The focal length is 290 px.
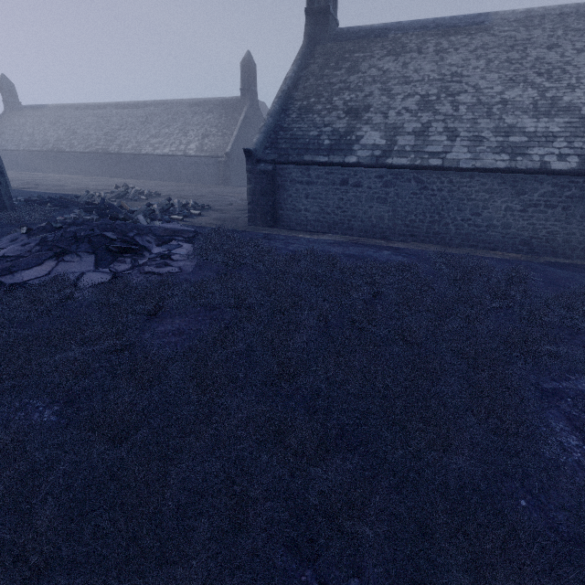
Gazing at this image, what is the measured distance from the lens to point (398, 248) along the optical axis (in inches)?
434

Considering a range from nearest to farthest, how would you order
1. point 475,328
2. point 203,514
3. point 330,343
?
point 203,514 < point 330,343 < point 475,328

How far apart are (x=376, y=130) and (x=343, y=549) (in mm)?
13109

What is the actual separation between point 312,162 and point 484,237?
7.24 m

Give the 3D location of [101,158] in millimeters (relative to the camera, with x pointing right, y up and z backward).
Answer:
(-23436, 16467, -35969)

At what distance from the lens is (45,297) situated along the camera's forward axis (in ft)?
18.7

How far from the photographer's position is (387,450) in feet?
9.91

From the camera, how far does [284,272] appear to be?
7.19 m

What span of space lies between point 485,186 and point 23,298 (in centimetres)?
1348

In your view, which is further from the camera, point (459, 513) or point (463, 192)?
point (463, 192)

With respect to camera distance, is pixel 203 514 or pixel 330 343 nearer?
pixel 203 514

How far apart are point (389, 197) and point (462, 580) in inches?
449

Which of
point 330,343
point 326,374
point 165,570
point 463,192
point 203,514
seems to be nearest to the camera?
point 165,570

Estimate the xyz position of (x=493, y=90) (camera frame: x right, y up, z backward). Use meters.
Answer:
(7.71, 7.75, -11.24)

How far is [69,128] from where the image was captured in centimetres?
3953

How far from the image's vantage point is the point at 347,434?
10.9 feet

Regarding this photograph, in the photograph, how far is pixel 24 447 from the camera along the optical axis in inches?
113

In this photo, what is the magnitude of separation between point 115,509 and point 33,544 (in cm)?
51

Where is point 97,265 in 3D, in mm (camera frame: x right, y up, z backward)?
(-5233, 723, -7844)

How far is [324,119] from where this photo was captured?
1273cm

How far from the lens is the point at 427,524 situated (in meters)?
2.47

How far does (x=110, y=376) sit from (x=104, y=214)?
13.3m

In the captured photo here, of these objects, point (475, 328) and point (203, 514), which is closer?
point (203, 514)
